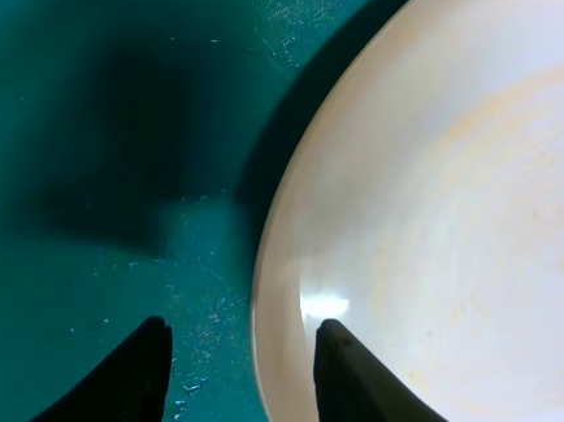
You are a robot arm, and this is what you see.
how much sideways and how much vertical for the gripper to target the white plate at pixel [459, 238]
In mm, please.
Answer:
61 mm to the right; 8 mm up
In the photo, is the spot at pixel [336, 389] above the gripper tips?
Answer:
no
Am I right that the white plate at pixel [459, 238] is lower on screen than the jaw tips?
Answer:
no
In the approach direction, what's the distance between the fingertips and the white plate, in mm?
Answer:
about 29 mm
